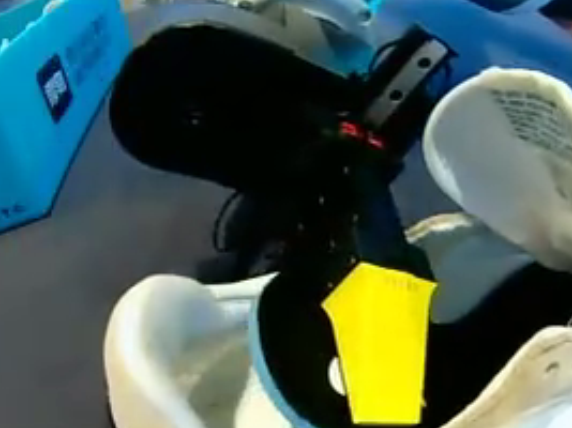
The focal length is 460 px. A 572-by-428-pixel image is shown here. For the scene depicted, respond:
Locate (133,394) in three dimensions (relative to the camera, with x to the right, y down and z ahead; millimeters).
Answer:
(-42, 45, 110)

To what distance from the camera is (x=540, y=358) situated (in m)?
0.089

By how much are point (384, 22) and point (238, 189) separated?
1.618ft

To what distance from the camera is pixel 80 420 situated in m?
0.212

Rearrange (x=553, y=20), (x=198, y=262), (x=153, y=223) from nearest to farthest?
(x=198, y=262)
(x=153, y=223)
(x=553, y=20)

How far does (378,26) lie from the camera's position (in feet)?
1.845

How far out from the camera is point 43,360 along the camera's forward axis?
24.5cm

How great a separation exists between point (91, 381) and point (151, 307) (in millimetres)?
146

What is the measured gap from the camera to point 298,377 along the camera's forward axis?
4.37 inches

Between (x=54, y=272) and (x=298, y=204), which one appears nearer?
(x=298, y=204)

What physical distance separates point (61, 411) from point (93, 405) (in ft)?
0.074

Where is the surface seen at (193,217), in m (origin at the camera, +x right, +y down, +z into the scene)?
(-0.065, 0.000, 0.316)

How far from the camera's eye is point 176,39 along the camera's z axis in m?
0.145

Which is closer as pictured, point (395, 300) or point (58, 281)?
point (395, 300)

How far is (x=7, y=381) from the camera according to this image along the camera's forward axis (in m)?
0.238

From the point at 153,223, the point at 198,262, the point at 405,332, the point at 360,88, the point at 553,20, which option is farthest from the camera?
the point at 553,20

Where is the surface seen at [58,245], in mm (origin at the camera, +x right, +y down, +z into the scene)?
(-177, 13, 322)

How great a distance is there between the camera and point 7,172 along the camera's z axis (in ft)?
1.043

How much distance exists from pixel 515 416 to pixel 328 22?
0.200m

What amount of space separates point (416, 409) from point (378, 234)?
0.050 metres

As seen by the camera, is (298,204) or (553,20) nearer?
(298,204)

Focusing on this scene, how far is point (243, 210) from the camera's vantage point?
0.193 metres

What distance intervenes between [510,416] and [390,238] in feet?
0.192
